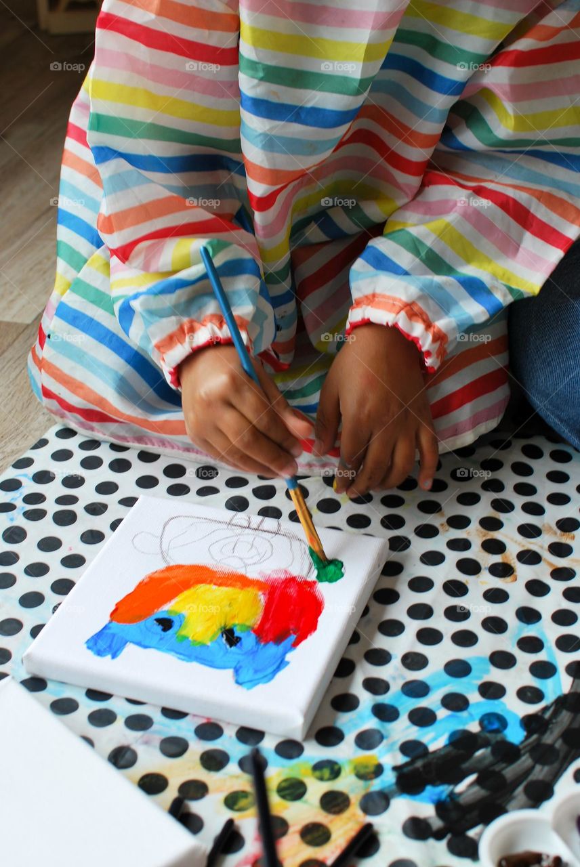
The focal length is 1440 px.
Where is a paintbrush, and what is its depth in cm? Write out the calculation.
Pixel: (254, 376)
Opposite edges: (202, 246), (322, 561)
Apparent size = √((322 - 202)² + (561 - 246)²) = 337 px
True size ≈ 18.8 cm
Distance from the camera = focal length · true size / apparent size = 1440 · 18.8 / 337 = 80.3 cm
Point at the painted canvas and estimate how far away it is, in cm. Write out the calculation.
Pixel: (211, 614)
Opposite edges: (43, 629), (365, 601)
Apparent size = √((365 - 43)² + (629 - 601)²) = 323 px
True size ≈ 17.2 cm
Distance from the camera = focal length · true size / apparent size = 1440 · 17.2 / 323 = 76.7 cm
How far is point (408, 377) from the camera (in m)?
0.862
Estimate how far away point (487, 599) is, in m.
0.793
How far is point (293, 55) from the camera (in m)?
0.811
